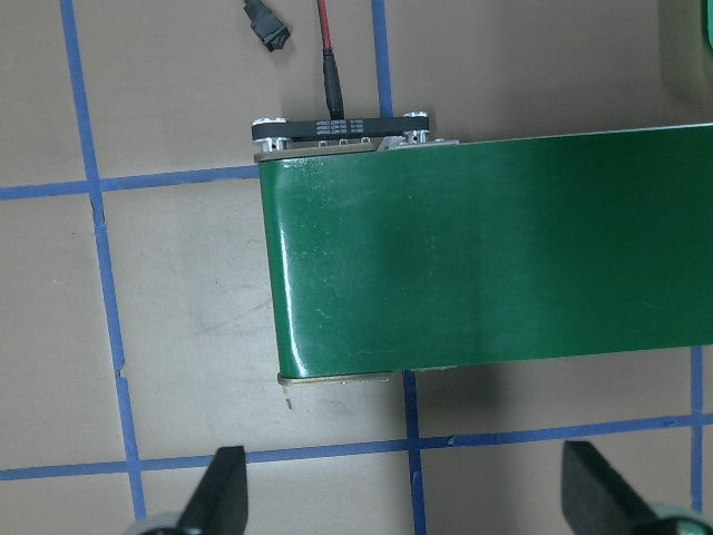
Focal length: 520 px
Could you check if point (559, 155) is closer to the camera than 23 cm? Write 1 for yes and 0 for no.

0

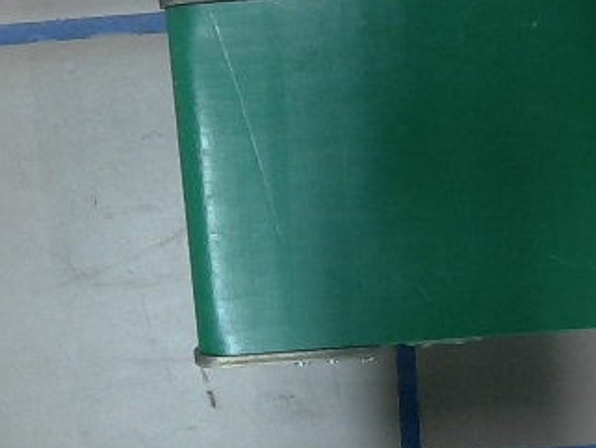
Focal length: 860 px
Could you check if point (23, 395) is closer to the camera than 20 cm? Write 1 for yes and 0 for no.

0

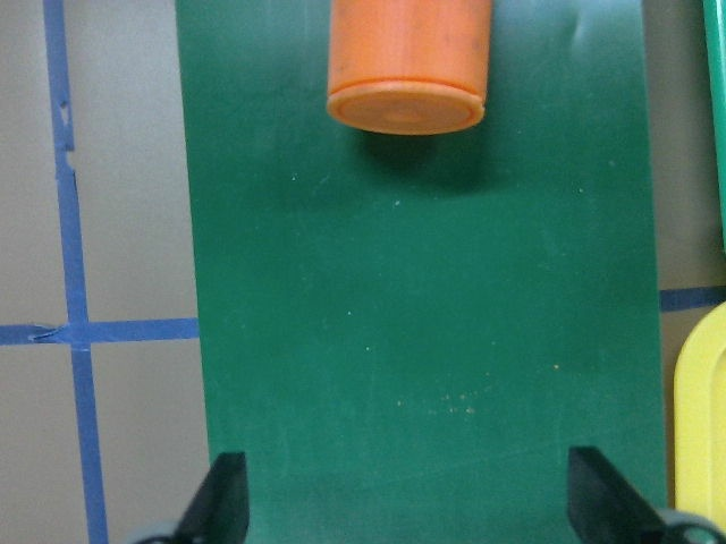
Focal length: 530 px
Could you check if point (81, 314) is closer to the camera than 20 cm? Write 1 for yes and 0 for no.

0

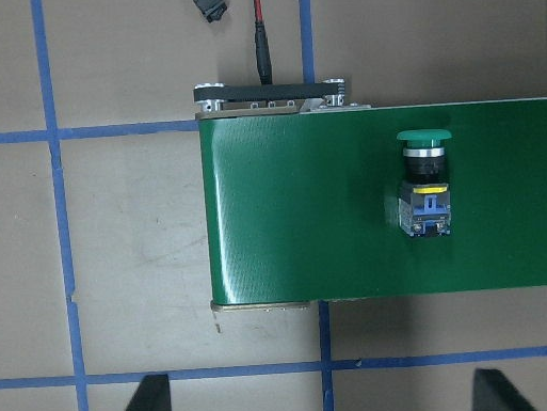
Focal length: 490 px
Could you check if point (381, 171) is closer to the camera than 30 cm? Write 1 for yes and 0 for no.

0

